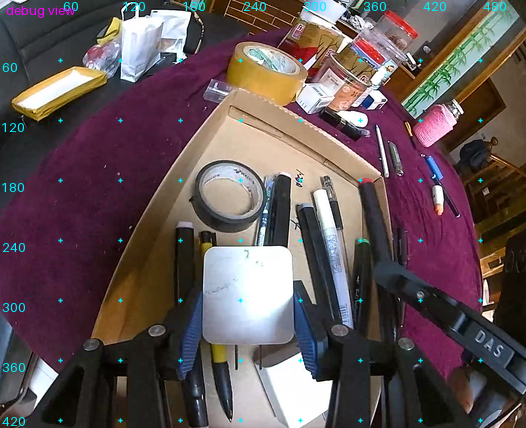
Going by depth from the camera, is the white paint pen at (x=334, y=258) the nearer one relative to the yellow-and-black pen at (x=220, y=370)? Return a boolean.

false

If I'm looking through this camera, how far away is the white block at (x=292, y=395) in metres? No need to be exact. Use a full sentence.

The white block at (x=292, y=395) lies at roughly 0.11 meters from the camera.

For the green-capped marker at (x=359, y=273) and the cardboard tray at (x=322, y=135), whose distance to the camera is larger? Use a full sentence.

Comparing the green-capped marker at (x=359, y=273) with the cardboard tray at (x=322, y=135), the object at greater depth is the cardboard tray.

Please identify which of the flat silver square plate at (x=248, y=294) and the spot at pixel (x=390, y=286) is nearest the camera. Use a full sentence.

When the flat silver square plate at (x=248, y=294) and the spot at pixel (x=390, y=286) are compared by distance to the camera, the closer is the flat silver square plate at (x=248, y=294).

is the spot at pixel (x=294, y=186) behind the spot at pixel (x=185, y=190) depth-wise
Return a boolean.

true

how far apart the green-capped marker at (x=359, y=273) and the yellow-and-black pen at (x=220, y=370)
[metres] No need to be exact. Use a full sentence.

The direct distance between the green-capped marker at (x=359, y=273) and the yellow-and-black pen at (x=220, y=370) works out to 0.15 meters.

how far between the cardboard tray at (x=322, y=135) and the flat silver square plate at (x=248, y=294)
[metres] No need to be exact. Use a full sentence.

The Euclidean distance from the cardboard tray at (x=322, y=135) to the flat silver square plate at (x=248, y=294) measures 0.20 meters.

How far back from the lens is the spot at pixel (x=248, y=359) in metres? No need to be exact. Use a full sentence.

In camera coordinates, the spot at pixel (x=248, y=359) has a depth of 0.14 meters.

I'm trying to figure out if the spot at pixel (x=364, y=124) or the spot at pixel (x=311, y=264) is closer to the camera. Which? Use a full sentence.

The nearer to the camera, of the spot at pixel (x=364, y=124) and the spot at pixel (x=311, y=264), is the spot at pixel (x=311, y=264).

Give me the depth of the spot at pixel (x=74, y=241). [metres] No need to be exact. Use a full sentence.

Relative to the camera, the spot at pixel (x=74, y=241) sits at a depth of 0.12 meters.

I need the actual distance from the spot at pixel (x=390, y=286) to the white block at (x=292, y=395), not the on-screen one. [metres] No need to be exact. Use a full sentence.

The vector from the spot at pixel (x=390, y=286) to the white block at (x=292, y=395) has a length of 0.09 meters.

